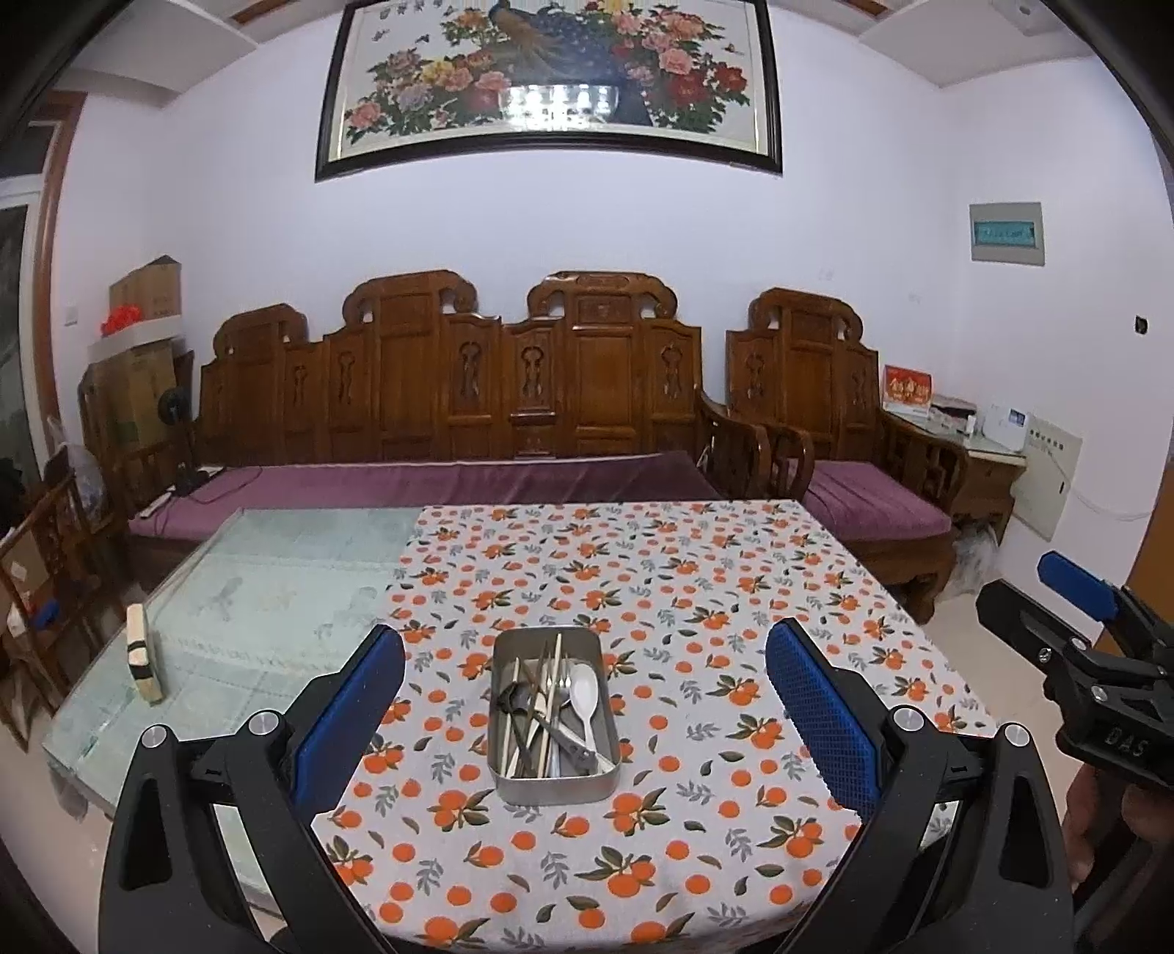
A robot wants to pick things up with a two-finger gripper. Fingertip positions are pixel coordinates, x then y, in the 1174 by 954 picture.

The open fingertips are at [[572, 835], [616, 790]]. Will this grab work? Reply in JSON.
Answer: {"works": false, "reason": "finger_hits_object"}

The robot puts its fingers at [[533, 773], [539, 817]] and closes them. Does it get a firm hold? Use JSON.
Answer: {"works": true}

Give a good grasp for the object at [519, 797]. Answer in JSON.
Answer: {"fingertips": [[531, 815], [576, 773]]}

